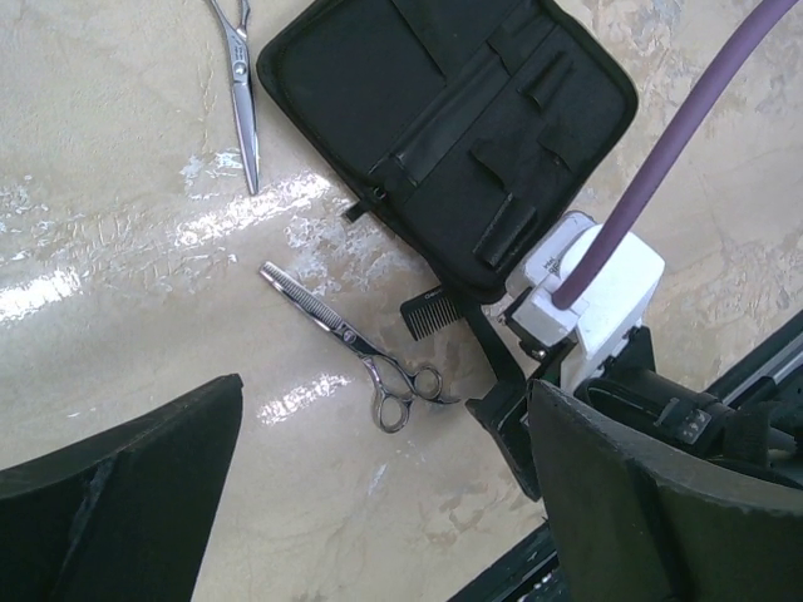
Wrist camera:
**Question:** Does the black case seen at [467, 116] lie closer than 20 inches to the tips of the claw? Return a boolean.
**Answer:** true

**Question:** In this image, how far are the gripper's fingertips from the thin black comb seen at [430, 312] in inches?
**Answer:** approx 7.9 inches

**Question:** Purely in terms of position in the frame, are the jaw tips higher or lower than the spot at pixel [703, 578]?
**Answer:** higher

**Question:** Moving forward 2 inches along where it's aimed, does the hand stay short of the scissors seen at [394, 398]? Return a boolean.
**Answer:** true

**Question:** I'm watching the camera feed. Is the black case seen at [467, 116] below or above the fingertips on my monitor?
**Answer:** above

